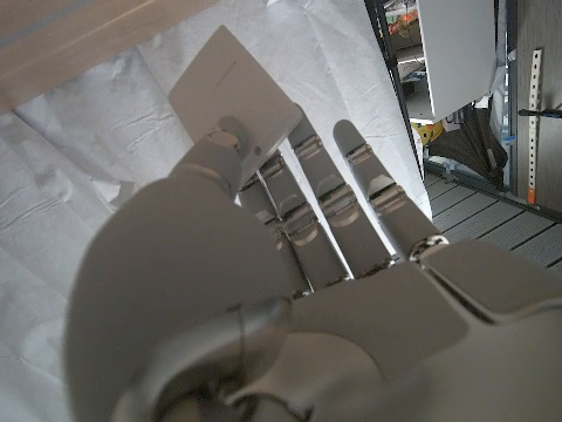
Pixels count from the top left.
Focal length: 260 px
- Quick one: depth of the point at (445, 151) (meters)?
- 2.44 metres.
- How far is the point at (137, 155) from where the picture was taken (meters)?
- 0.72 metres.
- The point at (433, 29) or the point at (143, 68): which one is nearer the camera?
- The point at (143, 68).
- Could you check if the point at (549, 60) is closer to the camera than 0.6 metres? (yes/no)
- No.
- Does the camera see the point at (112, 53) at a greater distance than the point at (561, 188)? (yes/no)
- No.
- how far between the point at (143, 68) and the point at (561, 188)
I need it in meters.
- 2.41 metres.
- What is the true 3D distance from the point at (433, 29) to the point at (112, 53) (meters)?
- 1.59 metres.
